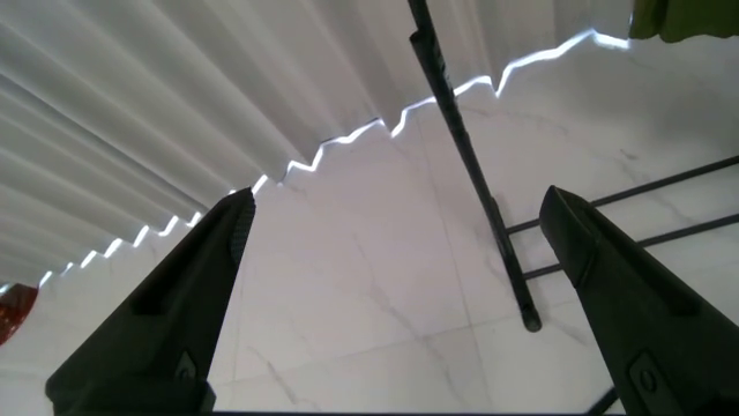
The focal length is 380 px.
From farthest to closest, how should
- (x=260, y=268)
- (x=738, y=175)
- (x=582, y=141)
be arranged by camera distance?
(x=260, y=268) > (x=582, y=141) > (x=738, y=175)

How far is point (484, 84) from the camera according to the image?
1.465 metres

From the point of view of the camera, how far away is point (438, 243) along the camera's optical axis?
1201 mm

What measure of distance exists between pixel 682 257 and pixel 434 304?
62.4 cm

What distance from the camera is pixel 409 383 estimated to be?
1.025 metres

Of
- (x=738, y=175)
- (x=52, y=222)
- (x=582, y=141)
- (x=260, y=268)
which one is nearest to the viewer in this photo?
(x=738, y=175)

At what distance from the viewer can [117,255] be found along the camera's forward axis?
196.2 centimetres

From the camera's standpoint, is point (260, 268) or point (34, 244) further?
point (34, 244)

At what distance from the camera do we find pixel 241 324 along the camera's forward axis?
138.0 cm

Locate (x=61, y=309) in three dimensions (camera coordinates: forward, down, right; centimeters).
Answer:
(194.7, 51.7, -162.1)

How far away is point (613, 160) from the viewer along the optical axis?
1.088m

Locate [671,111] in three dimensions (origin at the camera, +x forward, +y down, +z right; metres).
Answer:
(1.087, -0.293, 0.888)

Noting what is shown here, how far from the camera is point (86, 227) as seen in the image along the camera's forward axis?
5.974 feet

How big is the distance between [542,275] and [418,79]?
0.852 metres

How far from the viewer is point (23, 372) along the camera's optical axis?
1802 millimetres

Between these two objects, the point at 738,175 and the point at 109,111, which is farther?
the point at 109,111

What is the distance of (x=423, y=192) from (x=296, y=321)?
63.0 cm

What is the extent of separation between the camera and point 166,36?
3.743ft

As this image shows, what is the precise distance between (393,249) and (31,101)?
4.267 ft

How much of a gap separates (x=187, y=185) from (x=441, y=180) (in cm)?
108.0

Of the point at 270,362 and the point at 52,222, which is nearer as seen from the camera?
the point at 270,362

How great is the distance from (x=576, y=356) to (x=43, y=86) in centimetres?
175.6

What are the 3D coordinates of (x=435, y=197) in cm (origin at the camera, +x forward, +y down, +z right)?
(129.8, -4.8, 23.3)
